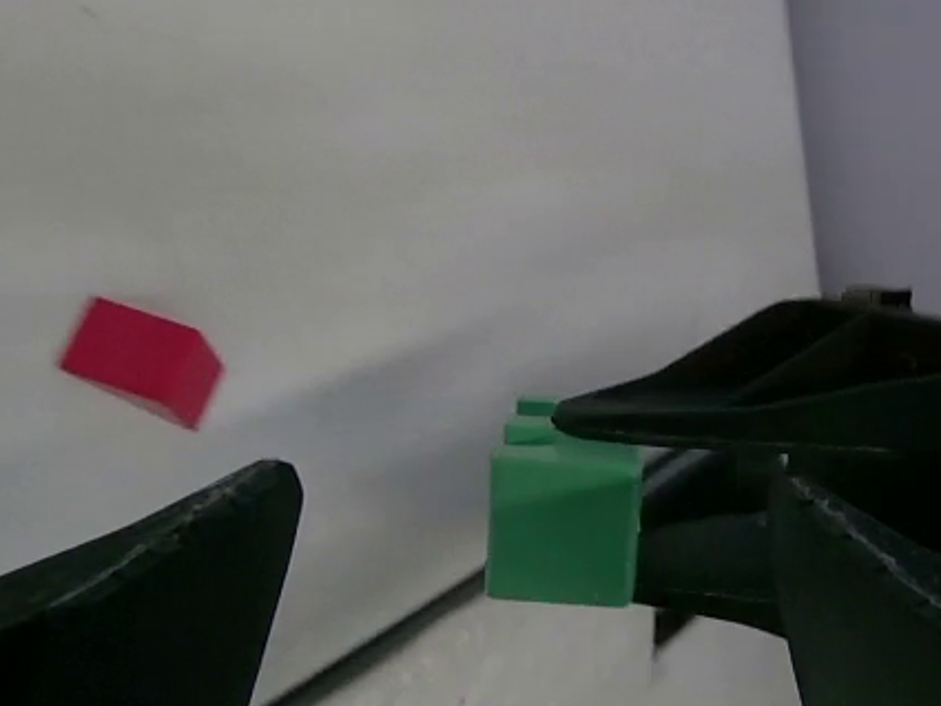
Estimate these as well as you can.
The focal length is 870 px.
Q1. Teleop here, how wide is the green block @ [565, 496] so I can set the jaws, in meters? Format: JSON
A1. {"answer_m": 0.029}

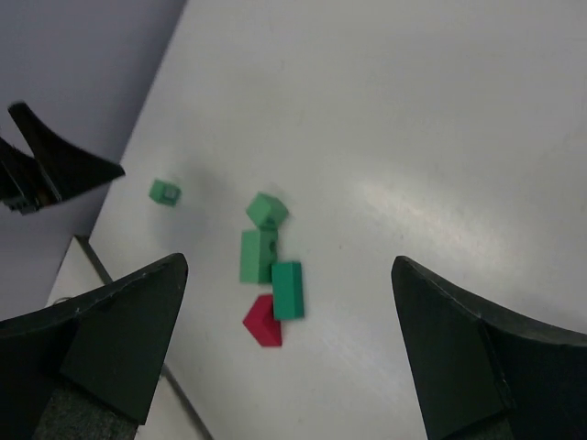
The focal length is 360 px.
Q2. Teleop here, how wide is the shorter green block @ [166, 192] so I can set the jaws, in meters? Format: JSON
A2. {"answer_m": 0.040}

